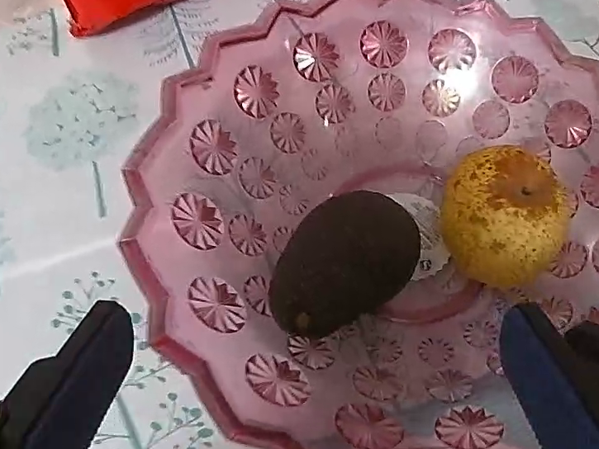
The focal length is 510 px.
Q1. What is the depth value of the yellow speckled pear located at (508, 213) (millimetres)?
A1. 220 millimetres or so.

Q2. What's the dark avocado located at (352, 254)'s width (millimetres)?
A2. 52 millimetres wide.

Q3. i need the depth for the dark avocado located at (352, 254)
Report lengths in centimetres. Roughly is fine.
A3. About 22 centimetres from the camera.

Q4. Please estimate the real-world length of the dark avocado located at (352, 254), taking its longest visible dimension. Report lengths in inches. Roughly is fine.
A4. My estimate is 3 inches.

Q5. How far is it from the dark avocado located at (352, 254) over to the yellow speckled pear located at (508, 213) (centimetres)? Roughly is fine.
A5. About 7 centimetres, straight-line.

